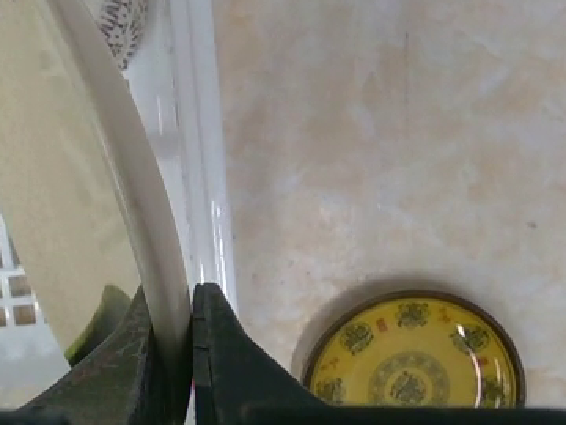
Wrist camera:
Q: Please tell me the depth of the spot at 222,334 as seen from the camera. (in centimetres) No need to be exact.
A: roughly 11 centimetres
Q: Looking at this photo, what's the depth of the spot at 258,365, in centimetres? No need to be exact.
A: roughly 9 centimetres
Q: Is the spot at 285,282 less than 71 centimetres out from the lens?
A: yep
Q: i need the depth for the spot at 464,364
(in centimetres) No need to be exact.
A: roughly 44 centimetres
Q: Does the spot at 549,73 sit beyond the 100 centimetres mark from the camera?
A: nope
